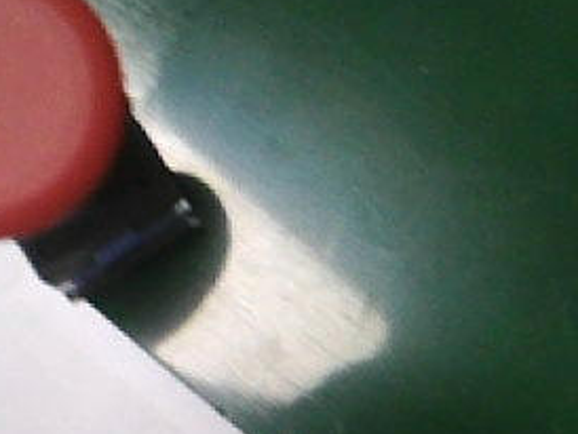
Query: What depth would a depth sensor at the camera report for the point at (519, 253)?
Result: 20.7 centimeters
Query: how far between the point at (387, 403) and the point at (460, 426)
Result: 1.4 centimeters
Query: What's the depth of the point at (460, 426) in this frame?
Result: 20.3 centimeters
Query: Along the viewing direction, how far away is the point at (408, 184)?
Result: 21.0 centimeters
